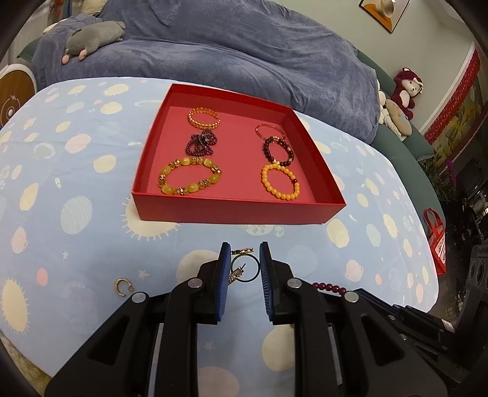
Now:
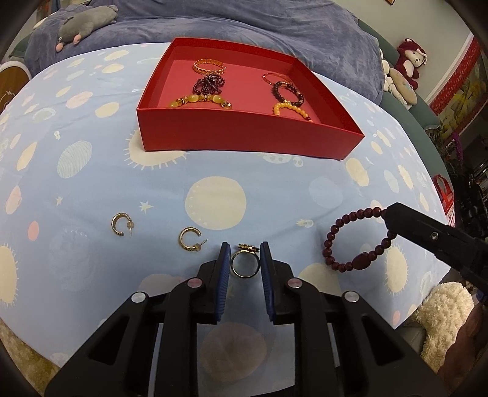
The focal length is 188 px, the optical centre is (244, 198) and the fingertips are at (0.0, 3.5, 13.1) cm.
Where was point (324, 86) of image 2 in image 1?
[314, 146]
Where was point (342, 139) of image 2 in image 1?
[324, 209]
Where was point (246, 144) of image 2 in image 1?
[232, 219]
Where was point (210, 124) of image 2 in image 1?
[199, 207]
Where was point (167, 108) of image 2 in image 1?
[159, 191]
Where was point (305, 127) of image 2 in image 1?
[287, 207]
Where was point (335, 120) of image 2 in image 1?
[322, 184]
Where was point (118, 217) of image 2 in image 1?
[120, 281]
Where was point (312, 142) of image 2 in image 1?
[294, 215]
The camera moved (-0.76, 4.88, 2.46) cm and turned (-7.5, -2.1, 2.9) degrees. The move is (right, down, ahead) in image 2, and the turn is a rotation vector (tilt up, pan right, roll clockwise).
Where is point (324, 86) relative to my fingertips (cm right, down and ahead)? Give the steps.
Same point in image 1: (314, 146)
Lens distortion: too large to triangulate
Depth ≈ 23.8 cm
Right of the camera ≈ 12.5 cm
Down from the camera ≈ -17.6 cm
From the fingertips = (right, down, depth) - fingertips = (12.5, -17.6, 23.8) - (0.0, 3.5, 13.1) = (12.5, -21.1, 10.7) cm
Between the fingers? no
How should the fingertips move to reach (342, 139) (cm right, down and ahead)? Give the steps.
Same point in image 1: (324, 209)
Lens distortion: too large to triangulate
Depth ≈ 18.5 cm
Right of the camera ≈ 11.1 cm
Down from the camera ≈ -6.7 cm
From the fingertips = (right, down, depth) - fingertips = (11.1, -6.7, 18.5) - (0.0, 3.5, 13.1) = (11.1, -10.2, 5.4) cm
Between the fingers? no
